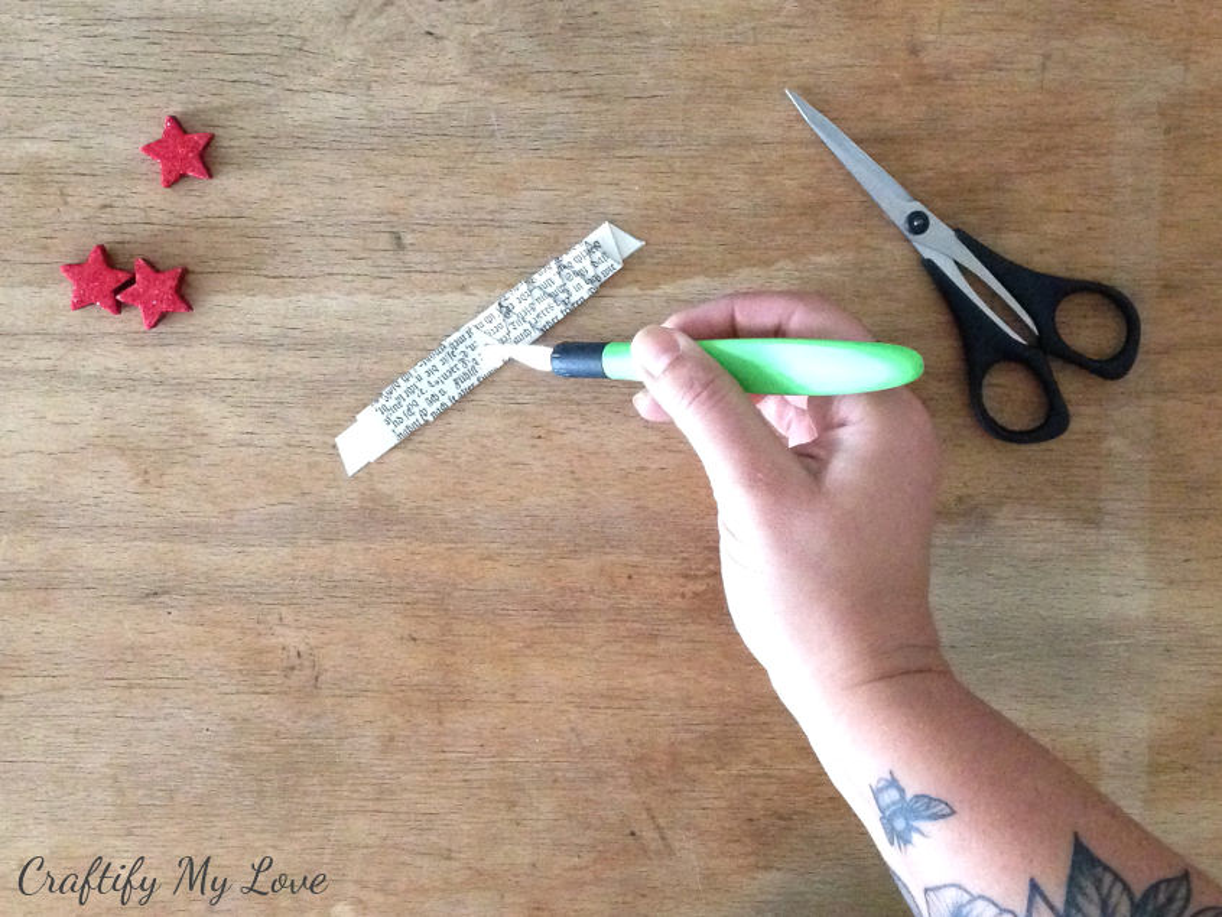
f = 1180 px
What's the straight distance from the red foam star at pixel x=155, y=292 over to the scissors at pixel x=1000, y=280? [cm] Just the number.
32.9
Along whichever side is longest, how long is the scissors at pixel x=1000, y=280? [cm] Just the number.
16.4
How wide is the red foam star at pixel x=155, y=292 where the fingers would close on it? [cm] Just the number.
2.4
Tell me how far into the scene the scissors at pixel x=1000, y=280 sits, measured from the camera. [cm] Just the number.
45.6
